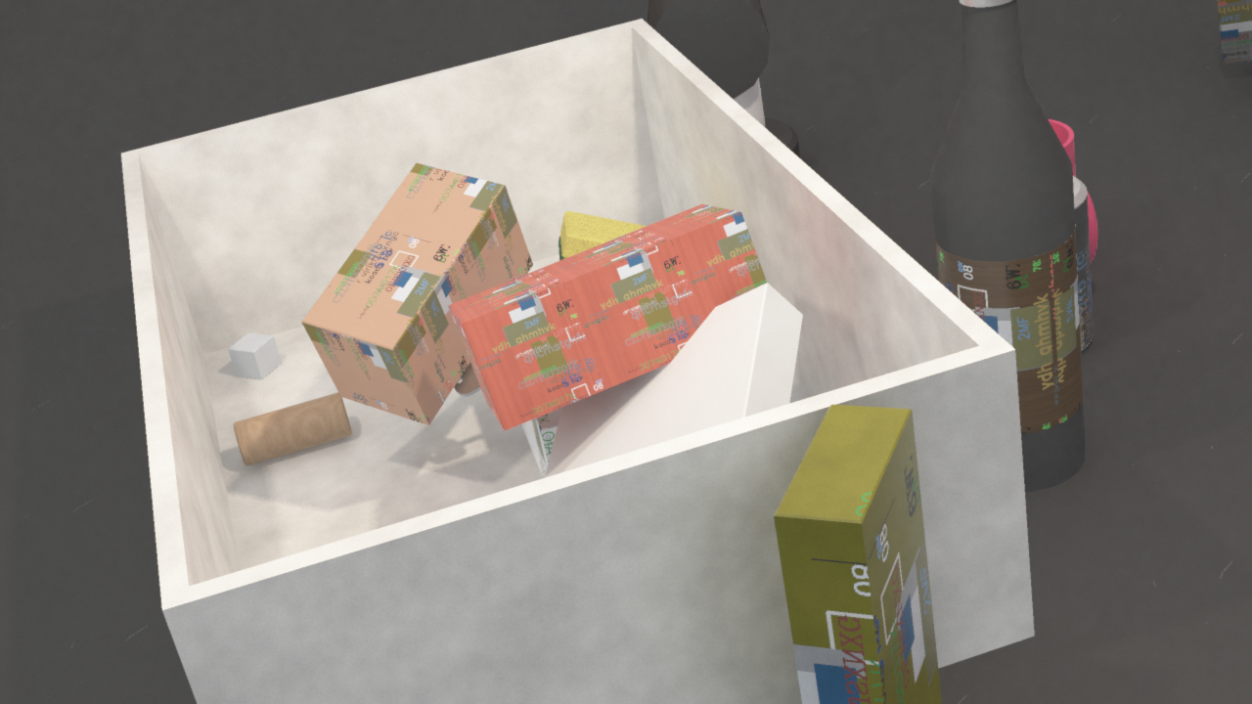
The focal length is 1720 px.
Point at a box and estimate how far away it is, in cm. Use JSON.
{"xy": [603, 312], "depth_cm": 91.9}
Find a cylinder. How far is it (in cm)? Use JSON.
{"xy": [291, 428], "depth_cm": 114.8}
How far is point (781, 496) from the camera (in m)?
0.80
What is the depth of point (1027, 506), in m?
0.98
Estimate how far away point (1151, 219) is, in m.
1.26
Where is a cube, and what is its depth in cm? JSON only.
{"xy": [254, 356], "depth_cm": 125.6}
